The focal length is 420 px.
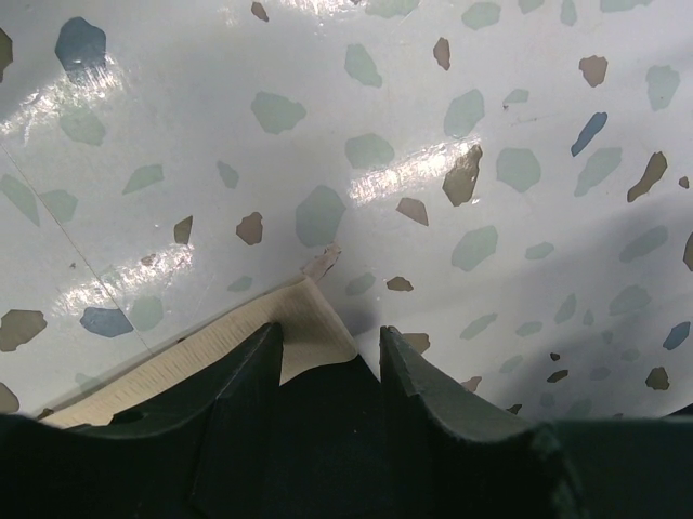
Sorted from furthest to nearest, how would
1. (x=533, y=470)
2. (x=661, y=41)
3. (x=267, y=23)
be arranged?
1. (x=661, y=41)
2. (x=267, y=23)
3. (x=533, y=470)

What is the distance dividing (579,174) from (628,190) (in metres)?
0.02

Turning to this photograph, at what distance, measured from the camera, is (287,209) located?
0.442ft

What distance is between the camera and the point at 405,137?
132 millimetres

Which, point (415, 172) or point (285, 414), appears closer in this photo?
point (415, 172)

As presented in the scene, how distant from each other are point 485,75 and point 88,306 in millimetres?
146

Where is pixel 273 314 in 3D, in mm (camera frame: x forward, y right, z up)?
(148, -28, -18)

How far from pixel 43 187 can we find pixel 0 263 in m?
0.03

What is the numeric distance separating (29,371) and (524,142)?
0.605 ft

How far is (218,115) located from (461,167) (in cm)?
7.8

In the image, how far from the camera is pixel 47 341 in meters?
0.14

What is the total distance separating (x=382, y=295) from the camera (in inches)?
6.11

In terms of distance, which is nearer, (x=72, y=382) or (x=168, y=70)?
(x=168, y=70)

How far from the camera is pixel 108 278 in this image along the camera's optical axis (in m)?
0.13

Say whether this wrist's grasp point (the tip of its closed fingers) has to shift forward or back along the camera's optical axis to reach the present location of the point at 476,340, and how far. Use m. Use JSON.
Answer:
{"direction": "forward", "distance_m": 0.025}

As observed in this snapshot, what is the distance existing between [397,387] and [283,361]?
7.3 cm

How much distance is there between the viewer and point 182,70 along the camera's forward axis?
11.3 cm

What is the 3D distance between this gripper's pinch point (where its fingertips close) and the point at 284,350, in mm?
20

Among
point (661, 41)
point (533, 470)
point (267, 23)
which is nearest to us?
point (533, 470)

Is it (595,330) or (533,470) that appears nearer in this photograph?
(533,470)

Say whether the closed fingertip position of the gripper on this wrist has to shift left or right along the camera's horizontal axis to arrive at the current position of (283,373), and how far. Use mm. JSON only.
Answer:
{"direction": "left", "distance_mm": 18}

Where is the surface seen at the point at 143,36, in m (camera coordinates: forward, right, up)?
(0.108, -0.054, 0.059)

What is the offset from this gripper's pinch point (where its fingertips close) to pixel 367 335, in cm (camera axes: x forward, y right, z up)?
(1.4, 1.4, -0.3)

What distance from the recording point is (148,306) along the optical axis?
14.0cm

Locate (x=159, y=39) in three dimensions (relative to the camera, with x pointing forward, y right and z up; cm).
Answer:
(10.9, -5.0, 5.8)

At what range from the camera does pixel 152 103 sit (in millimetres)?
115

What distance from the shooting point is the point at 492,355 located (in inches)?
7.02
